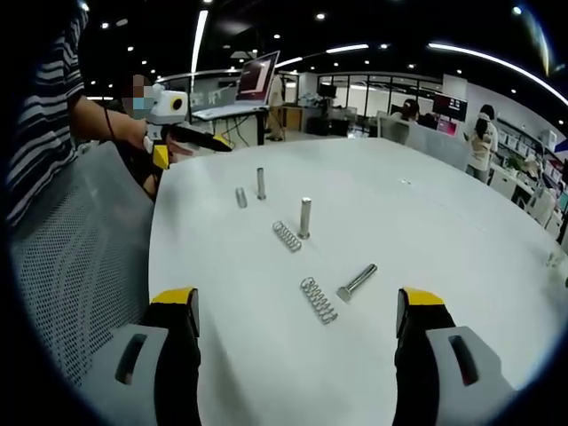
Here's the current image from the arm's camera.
Q1. ok so the point at (252, 358) and the point at (442, 162), which one is further away from the camera in this shot
A1. point at (442, 162)

Q2. ok so the point at (296, 153) and the point at (323, 99), which one is further away from the camera in this shot
A2. point at (323, 99)

Q3. ok so the point at (398, 127) and the point at (299, 179), which one is further away from the camera in this shot
A3. point at (398, 127)

Q4. distance camera the point at (381, 140)
I need it in mm. Digits only.
A4. 1008

Q5. What distance separates the point at (442, 162) from the point at (252, 358)? I need it in mm. Digits only.
A5. 1126

